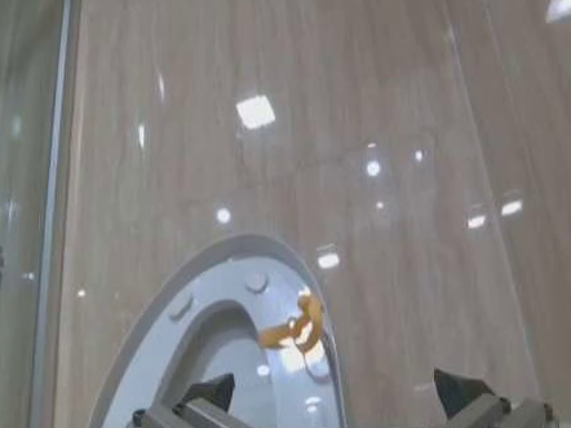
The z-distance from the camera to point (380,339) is 0.837 m.
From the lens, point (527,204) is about 0.620 m away.
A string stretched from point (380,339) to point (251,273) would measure 0.333 m.
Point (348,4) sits 1.102 m from the camera.
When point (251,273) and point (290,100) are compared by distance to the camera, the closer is point (251,273).
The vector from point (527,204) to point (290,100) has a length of 0.610 m.
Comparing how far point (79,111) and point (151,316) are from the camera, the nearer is point (151,316).
